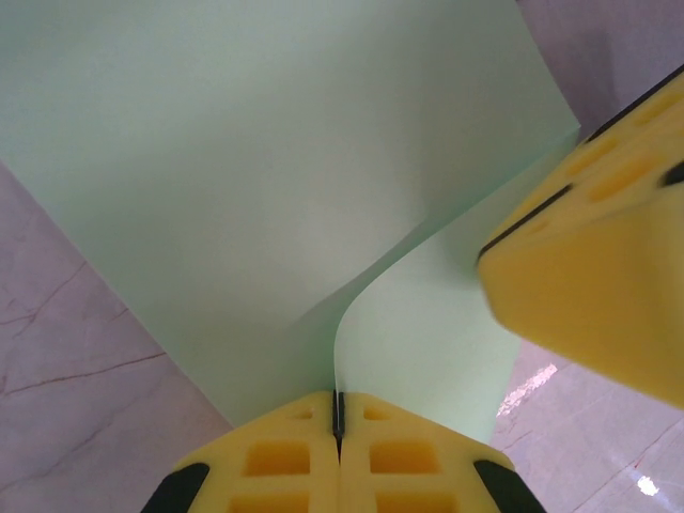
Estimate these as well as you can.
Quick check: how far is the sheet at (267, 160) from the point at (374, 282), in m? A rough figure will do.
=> They're about 0.03 meters apart.
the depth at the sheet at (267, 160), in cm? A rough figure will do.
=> 8 centimeters.
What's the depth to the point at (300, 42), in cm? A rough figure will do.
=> Close to 8 centimeters.
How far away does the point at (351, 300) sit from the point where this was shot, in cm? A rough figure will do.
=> It's roughly 9 centimeters from the lens.
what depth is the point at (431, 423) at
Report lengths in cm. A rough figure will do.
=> It's about 7 centimeters away.
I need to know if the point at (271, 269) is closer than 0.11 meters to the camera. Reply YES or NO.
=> YES
